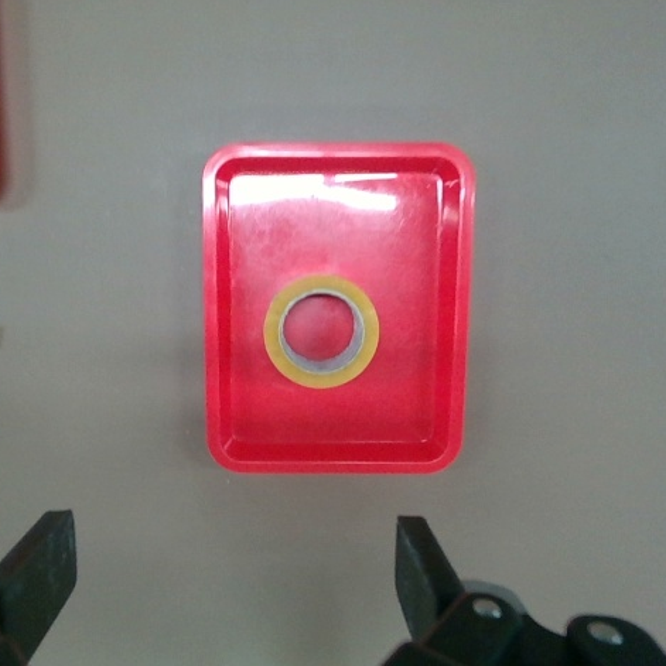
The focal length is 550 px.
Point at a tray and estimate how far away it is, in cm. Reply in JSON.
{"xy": [245, 398], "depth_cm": 58.9}
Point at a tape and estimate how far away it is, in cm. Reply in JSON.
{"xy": [321, 331], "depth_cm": 57.9}
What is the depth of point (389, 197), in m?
0.556
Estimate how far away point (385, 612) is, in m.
0.626
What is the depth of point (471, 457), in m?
0.596
